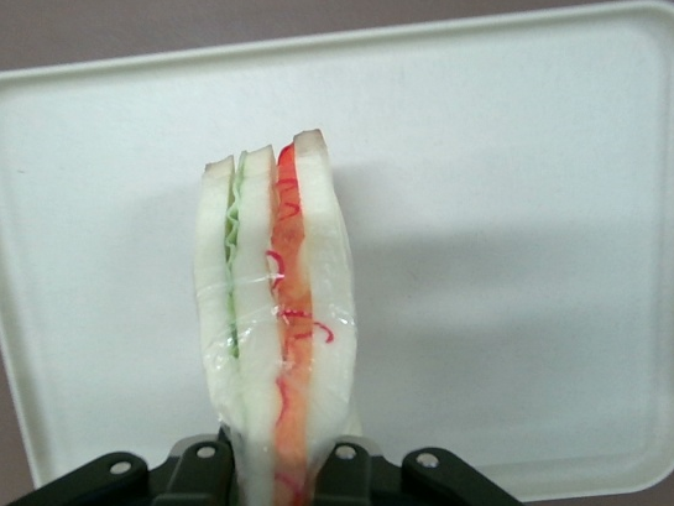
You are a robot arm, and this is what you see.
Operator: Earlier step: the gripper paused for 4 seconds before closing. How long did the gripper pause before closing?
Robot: 4 seconds
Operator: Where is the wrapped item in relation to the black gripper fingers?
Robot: The wrapped item is between the black gripper fingers.
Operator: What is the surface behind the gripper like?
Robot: A pale tray on a brownish surface
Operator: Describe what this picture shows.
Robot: A black gripper is holding a plastic-wrapped sandwich with green and orange-red fillings over a pale tray.
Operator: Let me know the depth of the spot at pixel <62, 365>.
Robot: About 27.3cm.
